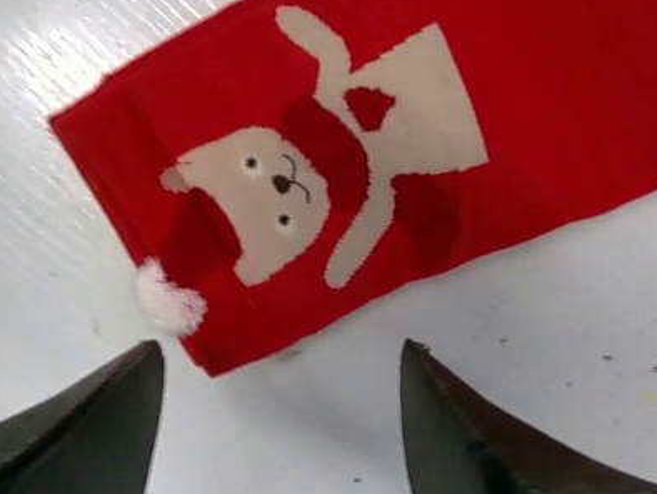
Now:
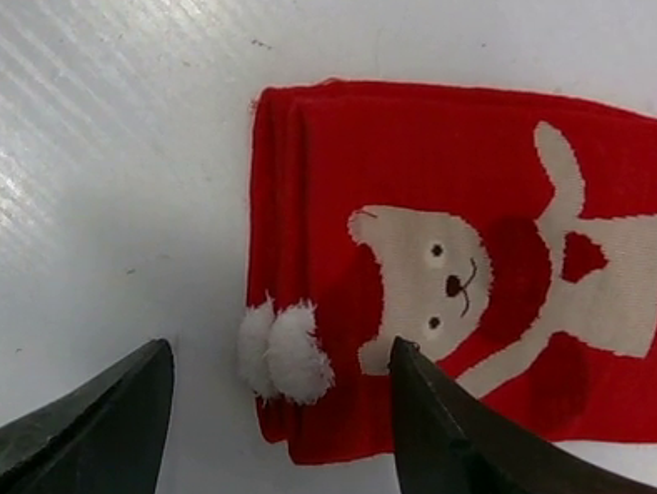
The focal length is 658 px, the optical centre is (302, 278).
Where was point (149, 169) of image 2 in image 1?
[52, 198]
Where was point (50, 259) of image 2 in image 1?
out of view
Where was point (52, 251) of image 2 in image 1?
out of view
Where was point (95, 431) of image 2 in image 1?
on the gripper
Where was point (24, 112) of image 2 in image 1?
out of view
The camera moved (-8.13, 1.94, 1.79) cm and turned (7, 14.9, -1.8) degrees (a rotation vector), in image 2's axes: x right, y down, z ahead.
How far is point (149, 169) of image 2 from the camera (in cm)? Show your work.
Match in image 1: (52, 198)
Lens distortion: small
With the camera's turn undone = (52, 198) rotated by (-7, -14.9, 1.8) degrees = (-166, 262)
Parallax in x = -166 − 149 = -315 px
Pixels from centre = -166 − 302 = -468 px
Depth = (focal length × move right − pixels from centre × move ahead) / parallax = (658 × (-8.13) − (-468) × 1.79) / (-315) = (-5349.54 − (-837.72)) / (-315) = -4511.82 / (-315) = 14.3 cm
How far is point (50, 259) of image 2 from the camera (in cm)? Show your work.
Match in image 1: out of view, so can't triangulate
Estimated depth ≈ 14.3 cm
